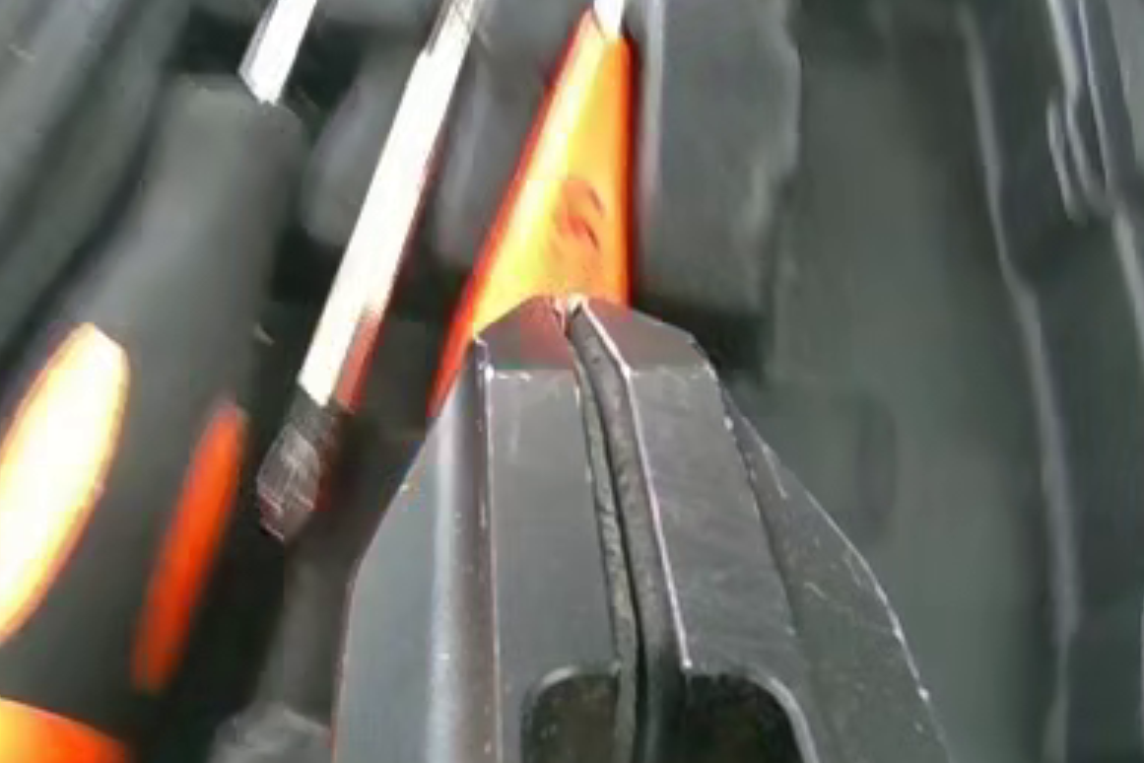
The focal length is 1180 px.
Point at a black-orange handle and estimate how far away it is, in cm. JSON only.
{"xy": [54, 607], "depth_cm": 10.7}
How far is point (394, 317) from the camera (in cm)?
13.9
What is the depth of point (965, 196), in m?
0.158
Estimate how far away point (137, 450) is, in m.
0.116
